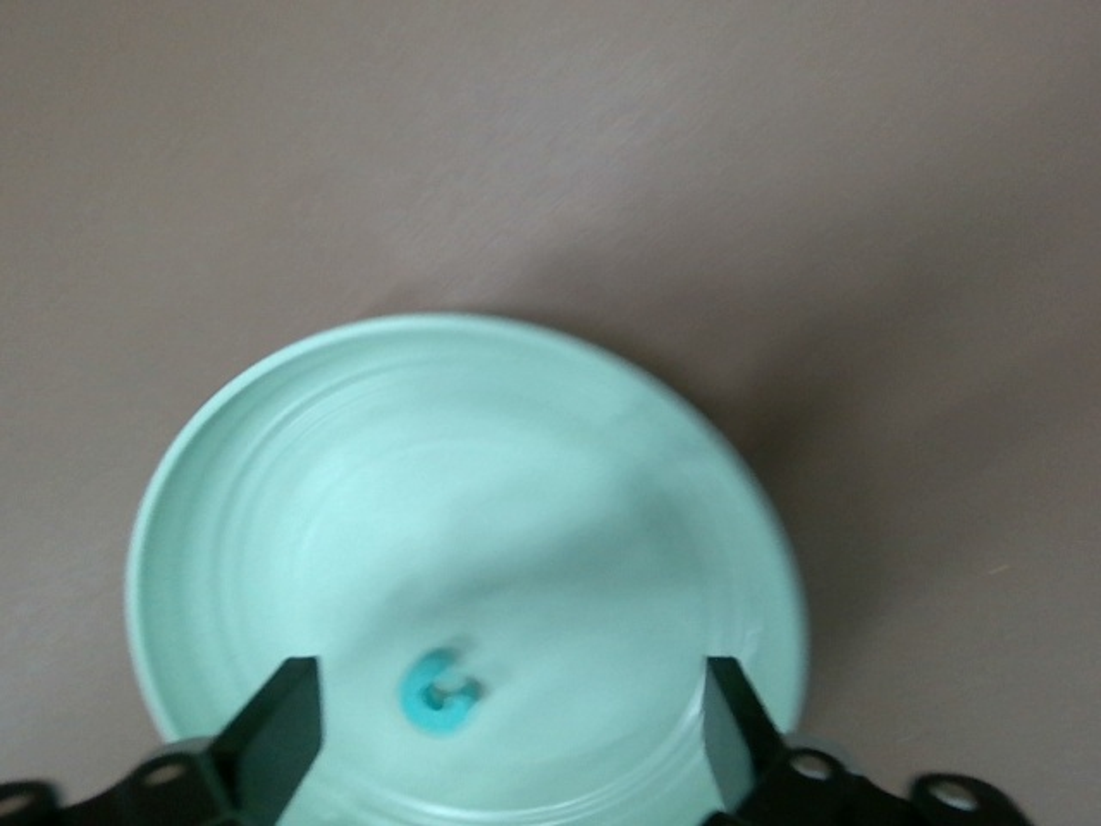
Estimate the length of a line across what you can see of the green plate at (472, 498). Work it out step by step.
Actual size ~ 18.9 cm
Opposite edges: (129, 570), (793, 570)
Size in the image = 793 - 129 = 664 px
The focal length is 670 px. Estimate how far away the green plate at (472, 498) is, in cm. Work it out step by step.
Distance from the camera = focal length * actual size / size in the image = 670 * 18.9 / 664 = 19.1 cm
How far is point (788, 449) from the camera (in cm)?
19.5
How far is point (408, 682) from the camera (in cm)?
21.7
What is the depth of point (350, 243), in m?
0.193
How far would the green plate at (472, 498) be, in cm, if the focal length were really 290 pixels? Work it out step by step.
Distance from the camera = focal length * actual size / size in the image = 290 * 18.9 / 664 = 8.3 cm
